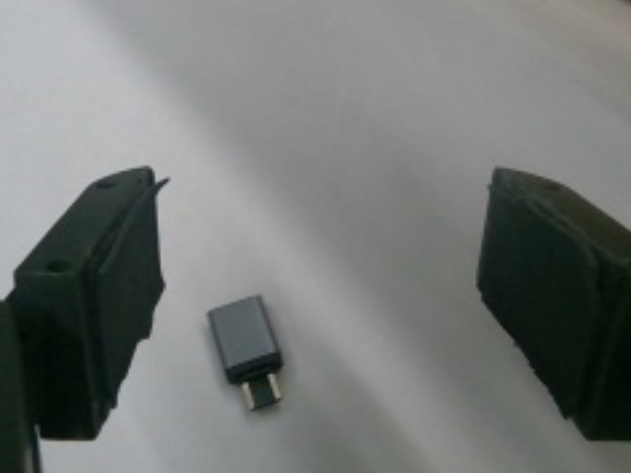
Can the hand, opened 2.5 centimeters, get around the small grey USB adapter at (249,354)? -> Yes.
how long the small grey USB adapter at (249,354) in real life
(Unit: centimeters) -> 2.6 centimeters.
